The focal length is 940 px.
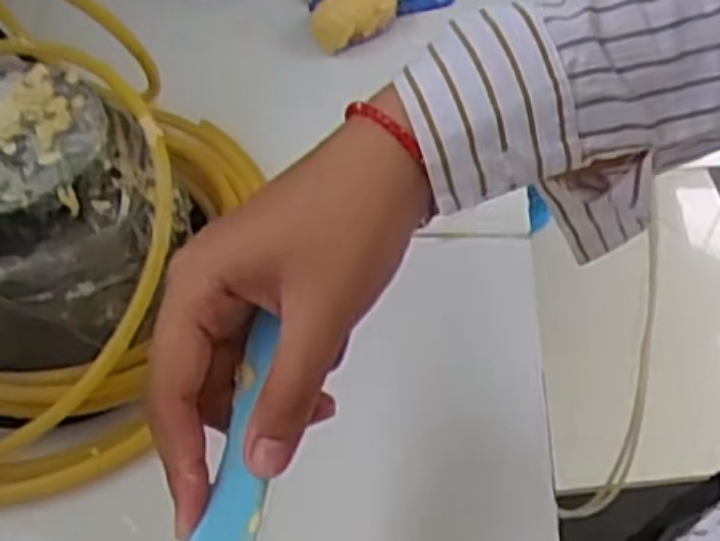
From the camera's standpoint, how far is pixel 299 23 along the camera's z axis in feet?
2.115

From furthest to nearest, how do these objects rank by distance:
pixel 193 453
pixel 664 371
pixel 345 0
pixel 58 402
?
pixel 664 371
pixel 345 0
pixel 58 402
pixel 193 453

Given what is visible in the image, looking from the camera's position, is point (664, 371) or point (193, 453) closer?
point (193, 453)

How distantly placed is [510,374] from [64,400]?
20.1 cm

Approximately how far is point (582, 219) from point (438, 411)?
0.110m

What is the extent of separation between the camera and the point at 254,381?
31.7 centimetres

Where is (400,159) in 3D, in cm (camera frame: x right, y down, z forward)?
(1.3, -3.6, 30.4)

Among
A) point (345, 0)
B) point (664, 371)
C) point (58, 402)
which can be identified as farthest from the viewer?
point (664, 371)

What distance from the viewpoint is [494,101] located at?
30.8 cm

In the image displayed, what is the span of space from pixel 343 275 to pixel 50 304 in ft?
0.556

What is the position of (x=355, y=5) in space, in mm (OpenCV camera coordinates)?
(-3, -172, 599)

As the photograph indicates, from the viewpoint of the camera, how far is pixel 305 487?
408mm

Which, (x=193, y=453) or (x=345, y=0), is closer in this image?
(x=193, y=453)

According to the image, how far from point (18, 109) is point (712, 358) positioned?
76.9 centimetres

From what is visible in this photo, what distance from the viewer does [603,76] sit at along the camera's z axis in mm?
317

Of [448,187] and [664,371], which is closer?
[448,187]

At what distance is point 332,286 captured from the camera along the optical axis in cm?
29.5

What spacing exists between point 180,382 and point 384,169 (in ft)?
0.302

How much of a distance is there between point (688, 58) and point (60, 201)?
0.844ft

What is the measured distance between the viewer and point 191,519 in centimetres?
29.6

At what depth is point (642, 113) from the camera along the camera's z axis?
32.7cm

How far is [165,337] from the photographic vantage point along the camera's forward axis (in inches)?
11.55

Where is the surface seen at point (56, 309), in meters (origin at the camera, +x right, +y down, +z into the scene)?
(-0.129, 0.016, 0.410)
